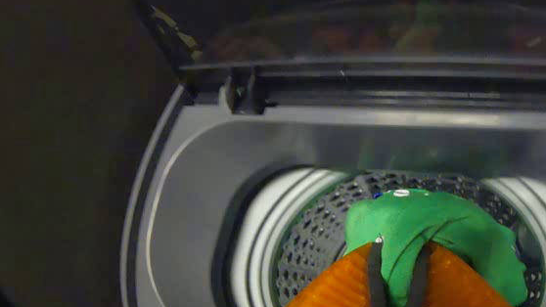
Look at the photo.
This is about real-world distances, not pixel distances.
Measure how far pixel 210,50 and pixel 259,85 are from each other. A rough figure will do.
6 centimeters
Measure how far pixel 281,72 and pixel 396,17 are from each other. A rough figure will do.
10 centimeters
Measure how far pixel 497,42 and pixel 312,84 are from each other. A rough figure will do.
13 centimeters
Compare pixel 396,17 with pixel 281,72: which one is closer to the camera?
pixel 396,17
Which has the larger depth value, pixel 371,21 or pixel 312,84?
pixel 312,84
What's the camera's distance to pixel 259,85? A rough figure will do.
25 centimeters
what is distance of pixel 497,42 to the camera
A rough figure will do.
15 centimeters
